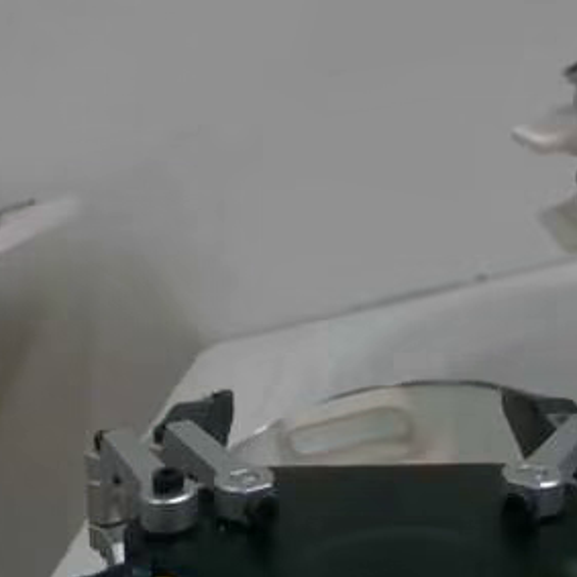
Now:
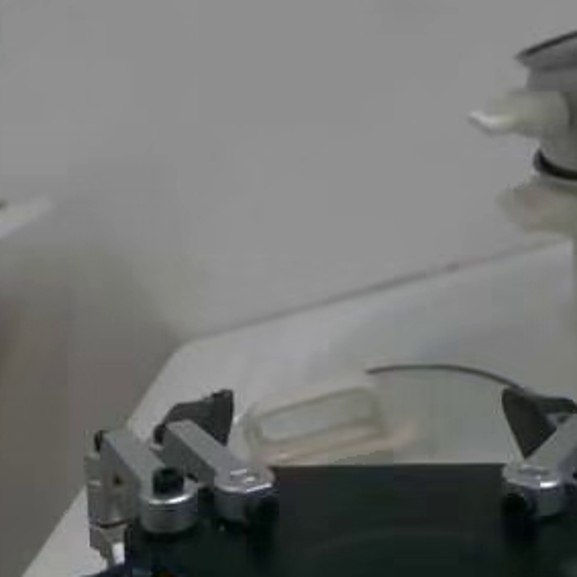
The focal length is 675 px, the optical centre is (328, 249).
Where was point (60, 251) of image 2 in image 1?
[87, 250]
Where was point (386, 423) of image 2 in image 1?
[419, 441]
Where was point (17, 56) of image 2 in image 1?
[51, 53]
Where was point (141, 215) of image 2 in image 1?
[169, 216]
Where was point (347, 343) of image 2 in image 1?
[374, 353]
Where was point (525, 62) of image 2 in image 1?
[571, 78]
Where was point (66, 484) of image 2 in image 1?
[84, 481]
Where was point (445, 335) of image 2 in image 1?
[475, 349]
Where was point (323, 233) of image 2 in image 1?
[351, 240]
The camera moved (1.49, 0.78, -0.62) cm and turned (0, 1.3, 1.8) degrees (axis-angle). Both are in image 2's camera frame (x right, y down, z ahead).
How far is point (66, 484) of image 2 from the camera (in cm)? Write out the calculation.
Same point in image 1: (84, 481)
Lens distortion: small
Corrected for the turn = (84, 481) rotated by (0, -1.3, -1.8) degrees = (74, 491)
Parallax in x = 74 - 66 = 8 px, too small to triangulate
Depth ≈ 88.6 cm
